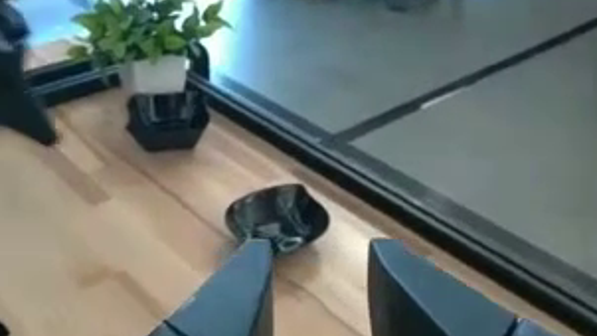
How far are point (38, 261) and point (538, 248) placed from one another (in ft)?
5.632

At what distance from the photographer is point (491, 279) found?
1.799 ft

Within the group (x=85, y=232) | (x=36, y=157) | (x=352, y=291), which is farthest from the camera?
(x=36, y=157)

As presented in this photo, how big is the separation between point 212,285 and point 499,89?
9.598 ft

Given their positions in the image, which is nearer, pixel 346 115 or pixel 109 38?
pixel 109 38

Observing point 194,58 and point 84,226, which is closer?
point 84,226

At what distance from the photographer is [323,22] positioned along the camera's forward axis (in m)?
3.454

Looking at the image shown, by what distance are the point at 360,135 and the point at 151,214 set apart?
6.296ft

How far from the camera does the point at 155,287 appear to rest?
0.518 metres

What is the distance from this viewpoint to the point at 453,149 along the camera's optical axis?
7.955ft

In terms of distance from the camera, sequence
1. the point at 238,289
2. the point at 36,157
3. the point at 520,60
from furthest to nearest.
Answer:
1. the point at 520,60
2. the point at 36,157
3. the point at 238,289

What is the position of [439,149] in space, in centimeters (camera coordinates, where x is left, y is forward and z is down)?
(-52.4, 241.9, -7.1)

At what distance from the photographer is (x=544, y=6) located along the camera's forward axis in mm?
3818

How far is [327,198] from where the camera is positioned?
2.081ft

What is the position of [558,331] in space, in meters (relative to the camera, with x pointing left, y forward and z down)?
(-0.200, 0.502, 0.125)

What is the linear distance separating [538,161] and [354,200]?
193.0 cm

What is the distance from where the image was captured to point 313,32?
3.313 m

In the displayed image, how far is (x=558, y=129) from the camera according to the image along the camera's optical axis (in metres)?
2.587

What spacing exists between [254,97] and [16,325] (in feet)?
7.364

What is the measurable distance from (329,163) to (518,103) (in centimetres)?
228.5

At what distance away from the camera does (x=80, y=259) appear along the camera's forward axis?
54.0cm

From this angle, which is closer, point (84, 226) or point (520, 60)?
point (84, 226)

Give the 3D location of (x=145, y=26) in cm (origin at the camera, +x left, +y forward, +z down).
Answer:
(16.7, 69.5, -15.4)
